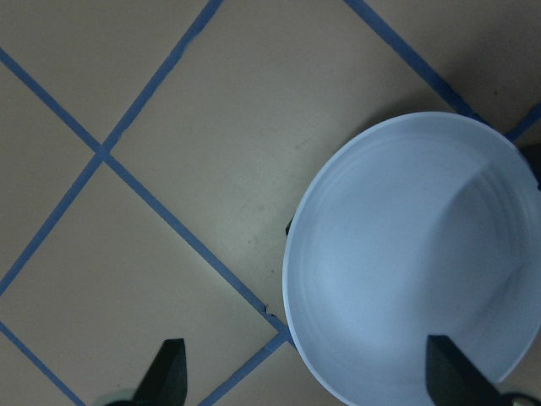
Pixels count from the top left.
- point (x=183, y=289) range from camera: 37.0 cm
- closest between point (x=112, y=207) and point (x=423, y=296): Point (x=423, y=296)
- depth of point (x=197, y=15): 31.5 cm
- real distance point (x=423, y=296) to point (x=197, y=15): 28.3 cm
- point (x=20, y=353) observed depth: 42.3 cm
- point (x=251, y=76) range from camera: 31.7 cm
